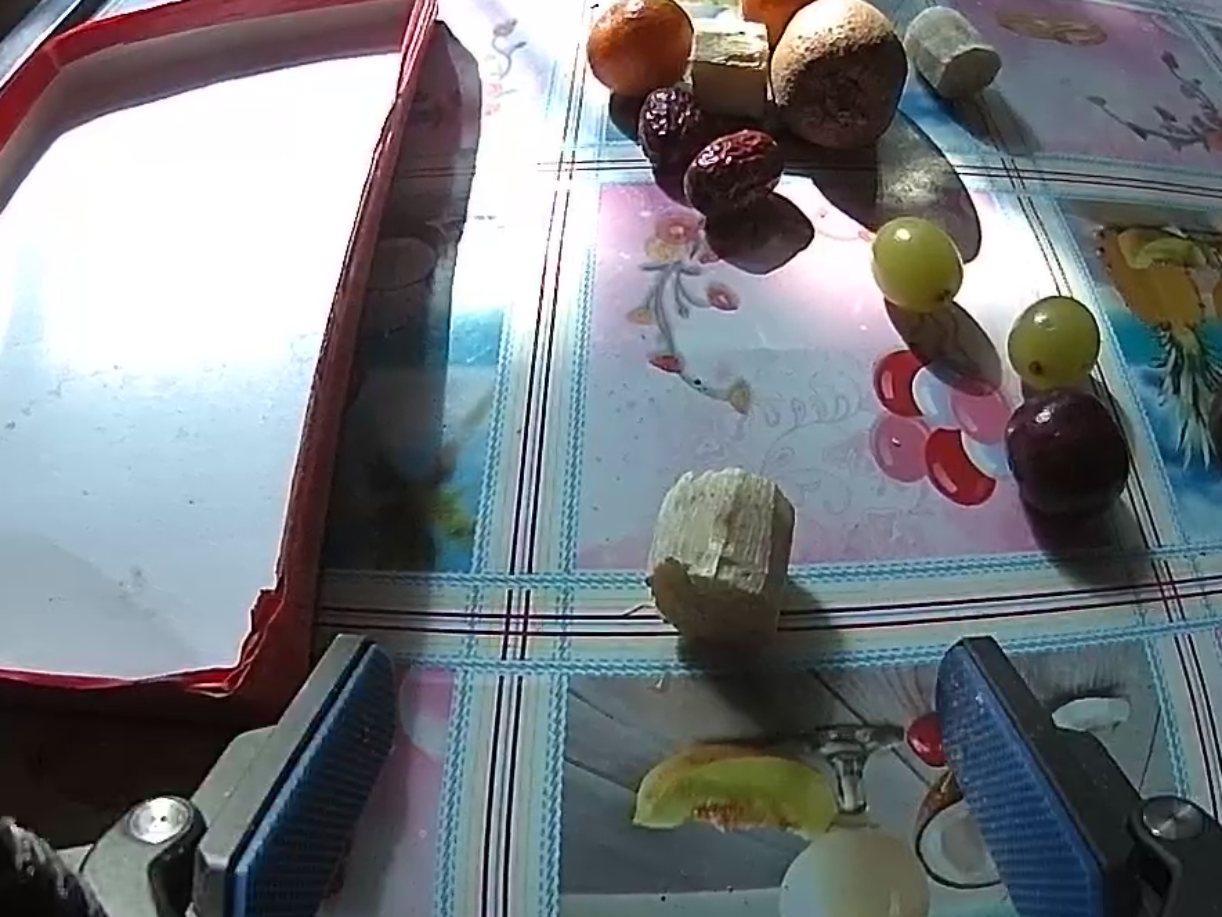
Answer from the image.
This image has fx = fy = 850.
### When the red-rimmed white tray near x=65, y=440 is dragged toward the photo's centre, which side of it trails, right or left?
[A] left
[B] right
A

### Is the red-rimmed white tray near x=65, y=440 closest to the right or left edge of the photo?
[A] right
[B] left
B

